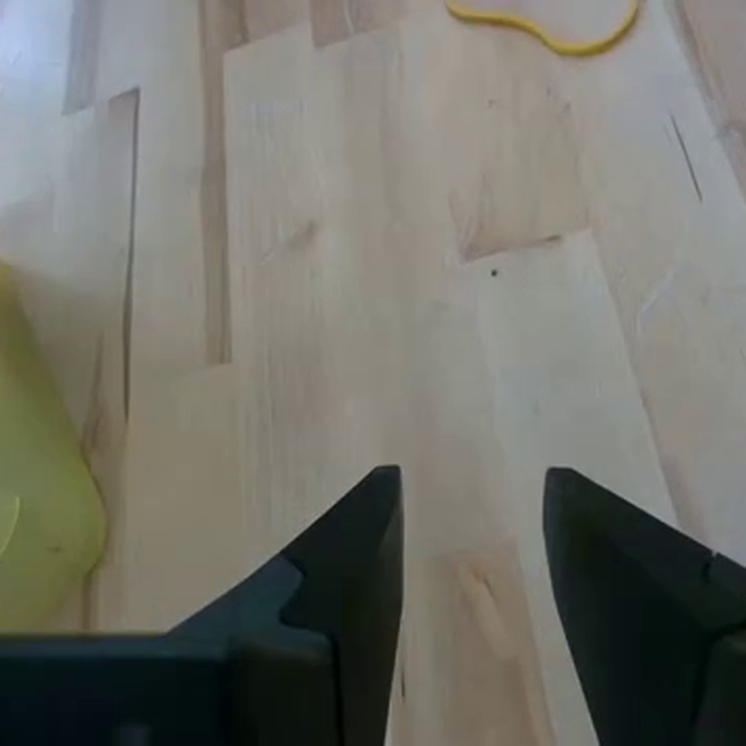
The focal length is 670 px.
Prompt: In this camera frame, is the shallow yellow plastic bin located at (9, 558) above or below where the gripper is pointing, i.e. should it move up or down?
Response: down

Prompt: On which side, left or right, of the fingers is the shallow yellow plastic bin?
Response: left

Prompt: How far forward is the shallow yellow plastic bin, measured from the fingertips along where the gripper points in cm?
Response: 6.1cm

